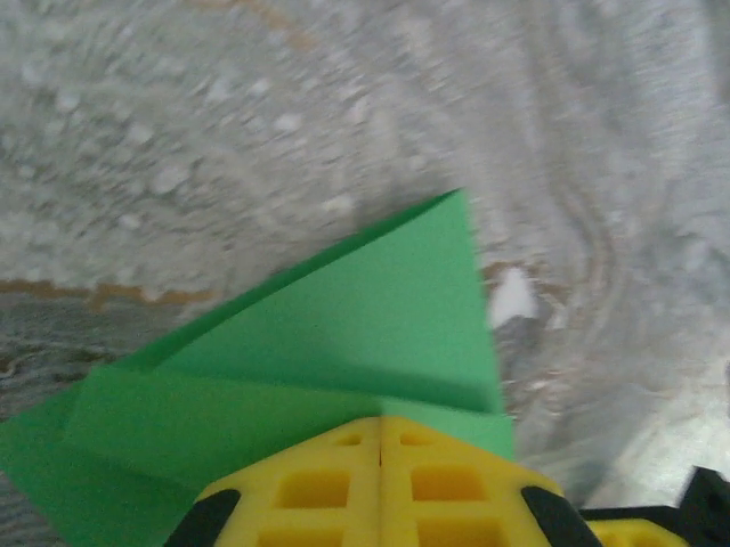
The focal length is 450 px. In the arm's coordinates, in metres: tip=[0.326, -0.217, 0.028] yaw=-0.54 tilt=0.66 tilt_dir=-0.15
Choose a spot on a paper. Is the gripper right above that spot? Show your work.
Paper: pixel (341, 332)
Spot straight below the gripper: (345, 417)
Error right in the picture: about -0.004 m
Error up in the picture: about 0.023 m
Picture right, in the arm's axes = (cos(yaw), sin(yaw)) = (cos(-0.54), sin(-0.54)) = (0.858, -0.514)
Picture up, in the arm's axes = (-sin(yaw), cos(yaw)) = (0.514, 0.858)
Move = error right * picture right + error up * picture up = -0.004 * (0.858, -0.514) + 0.023 * (0.514, 0.858) = (0.008, 0.022) m
Target = tip + move = (0.326, -0.217) + (0.008, 0.022) = (0.334, -0.195) m
Length of the move = sqrt(0.008^2 + 0.022^2) = 0.023 m
Lined up (within 0.02 m)? 0.023 >= 0.02, so no
